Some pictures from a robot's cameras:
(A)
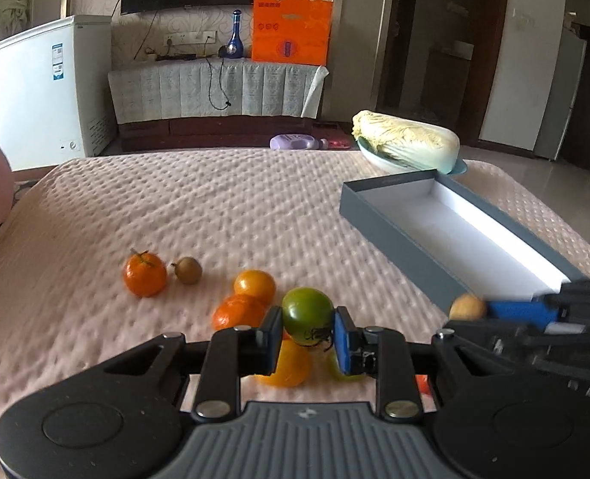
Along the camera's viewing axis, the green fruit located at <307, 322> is 145 mm out.
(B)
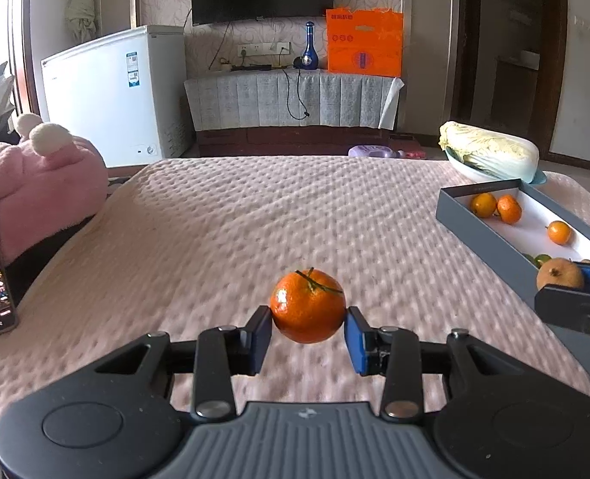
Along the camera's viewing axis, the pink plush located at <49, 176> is 307 mm out.
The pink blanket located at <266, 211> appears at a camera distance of 401 mm.
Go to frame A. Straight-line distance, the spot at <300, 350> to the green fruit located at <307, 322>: 64 mm.
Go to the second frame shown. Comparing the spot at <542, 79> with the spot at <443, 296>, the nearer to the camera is the spot at <443, 296>.
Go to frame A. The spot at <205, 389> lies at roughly 68 mm from the camera.
